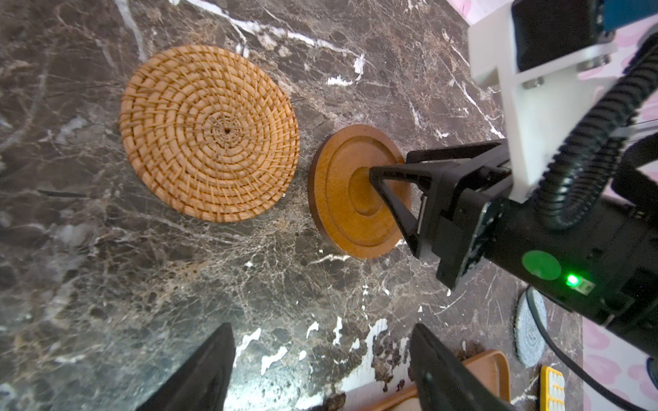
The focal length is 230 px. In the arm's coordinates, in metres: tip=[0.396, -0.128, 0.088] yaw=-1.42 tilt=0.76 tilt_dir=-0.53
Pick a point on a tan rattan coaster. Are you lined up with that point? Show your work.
Tan rattan coaster: pixel (209, 123)
Spot straight below the gripper: (260, 293)
Offset right in the image ≈ -0.037 m
Offset up in the image ≈ 0.105 m
Image right, in the arm's axes = (cos(yaw), sin(yaw)) = (cos(-1.42), sin(-1.42)) = (0.150, -0.989)
Image up, in the arm's axes = (-sin(yaw), cos(yaw)) = (0.989, 0.150)
Move = offset right × image right + offset up × image up = -0.037 × (0.150, -0.989) + 0.105 × (0.989, 0.150) = (0.098, 0.052) m
Goal = tip + move = (0.396, -0.128) + (0.098, 0.052) = (0.494, -0.076) m
Distance to move = √(0.098² + 0.052²) = 0.111 m
Lined up (within 0.02 m)? 0.111 ≥ 0.02, so no
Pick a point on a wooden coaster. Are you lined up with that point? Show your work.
Wooden coaster: pixel (353, 217)
Spot straight below the gripper: (260, 293)
Offset right in the image ≈ 0.074 m
Offset up in the image ≈ 0.050 m
Image right, in the arm's axes = (cos(yaw), sin(yaw)) = (cos(-1.42), sin(-1.42)) = (0.150, -0.989)
Image up, in the arm's axes = (-sin(yaw), cos(yaw)) = (0.989, 0.150)
Move = offset right × image right + offset up × image up = 0.074 × (0.150, -0.989) + 0.050 × (0.989, 0.150) = (0.061, -0.066) m
Goal = tip + move = (0.396, -0.128) + (0.061, -0.066) = (0.457, -0.194) m
Distance to move = √(0.061² + (-0.066)²) = 0.090 m
Lined up (within 0.02 m)? 0.090 ≥ 0.02, so no
